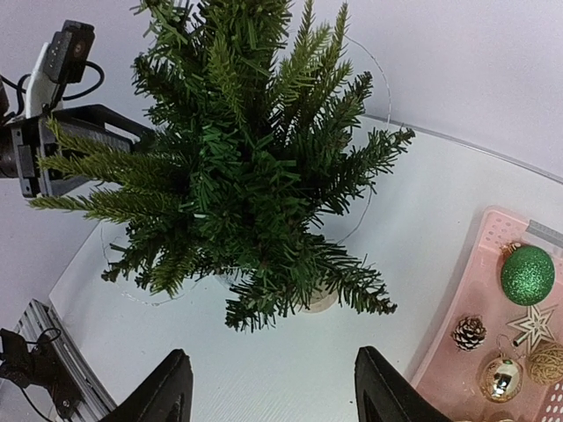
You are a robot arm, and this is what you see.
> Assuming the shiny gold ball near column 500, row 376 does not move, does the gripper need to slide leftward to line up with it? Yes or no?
No
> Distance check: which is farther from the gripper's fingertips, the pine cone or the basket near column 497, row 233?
The basket
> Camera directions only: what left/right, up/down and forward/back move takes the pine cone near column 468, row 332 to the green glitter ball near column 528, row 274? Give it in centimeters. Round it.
Right by 7 centimeters, up by 7 centimeters, back by 2 centimeters
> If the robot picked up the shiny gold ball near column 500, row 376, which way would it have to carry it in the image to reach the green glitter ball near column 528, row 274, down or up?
Up
